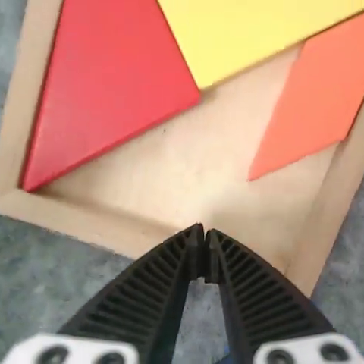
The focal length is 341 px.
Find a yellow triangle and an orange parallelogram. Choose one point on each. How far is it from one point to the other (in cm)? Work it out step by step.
Yellow triangle: pixel (261, 26), depth: about 10.9 cm
Orange parallelogram: pixel (326, 94), depth: about 11.7 cm
Difference in the image plane: about 3.0 cm
Depth difference = 11.7 - 10.9 = 0.8 cm
Straight-line distance = sqrt(difference in the image plane^2 + depth difference^2) = sqrt(3.0^2 + 0.8^2) = 3.1 cm
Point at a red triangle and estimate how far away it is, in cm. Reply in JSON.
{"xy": [114, 84], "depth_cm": 11.0}
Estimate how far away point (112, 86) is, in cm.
11.0
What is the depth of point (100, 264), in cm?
13.2
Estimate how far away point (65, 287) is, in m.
0.133
